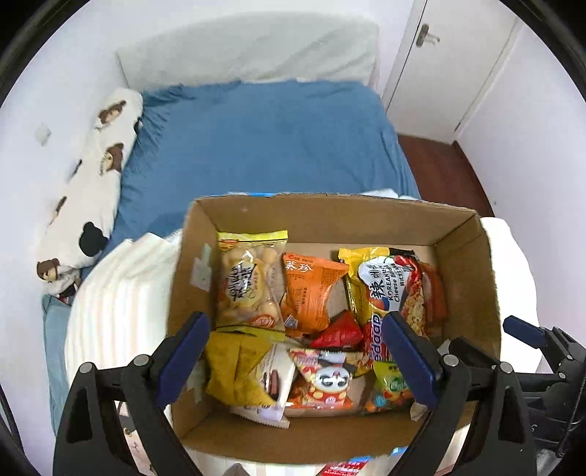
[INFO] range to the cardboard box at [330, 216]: 0.236 m
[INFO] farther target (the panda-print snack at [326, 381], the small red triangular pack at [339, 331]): The small red triangular pack
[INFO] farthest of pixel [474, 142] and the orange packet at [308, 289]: Pixel [474, 142]
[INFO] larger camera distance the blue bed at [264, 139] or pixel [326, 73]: Pixel [326, 73]
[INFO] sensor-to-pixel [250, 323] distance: 0.238 m
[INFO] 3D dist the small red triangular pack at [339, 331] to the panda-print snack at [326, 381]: 0.058 m
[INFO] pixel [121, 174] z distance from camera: 0.708 m
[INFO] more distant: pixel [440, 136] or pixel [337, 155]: Pixel [440, 136]
